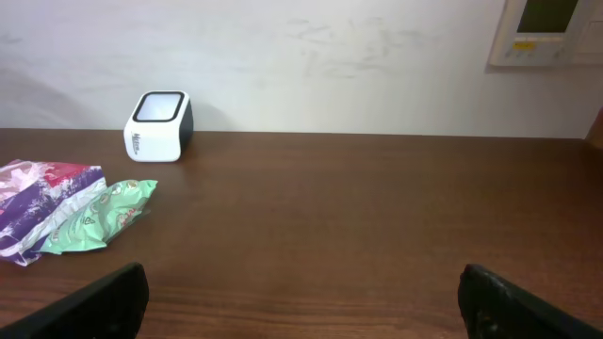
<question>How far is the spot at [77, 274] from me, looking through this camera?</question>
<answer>Approximately 31.0 centimetres</answer>
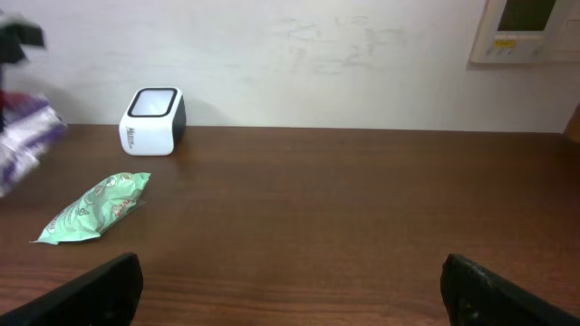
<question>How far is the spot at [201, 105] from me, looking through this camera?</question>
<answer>Approximately 61.9 centimetres</answer>
